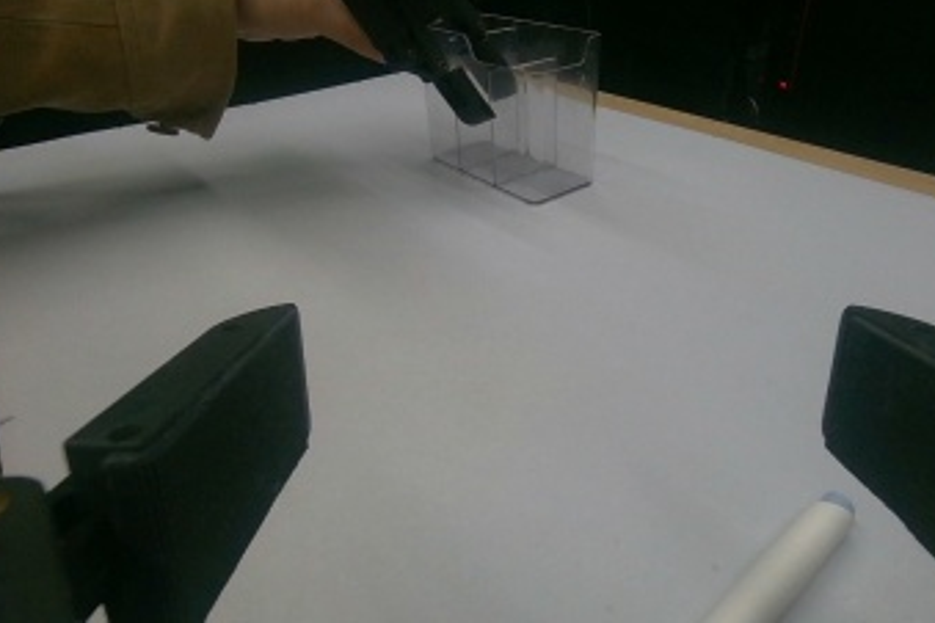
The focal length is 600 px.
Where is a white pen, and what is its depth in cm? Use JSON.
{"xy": [779, 574], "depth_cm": 16.7}
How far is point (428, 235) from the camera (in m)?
0.372
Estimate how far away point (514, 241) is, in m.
0.363
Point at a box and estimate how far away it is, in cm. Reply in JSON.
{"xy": [528, 150], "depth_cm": 41.3}
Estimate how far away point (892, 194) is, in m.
0.405
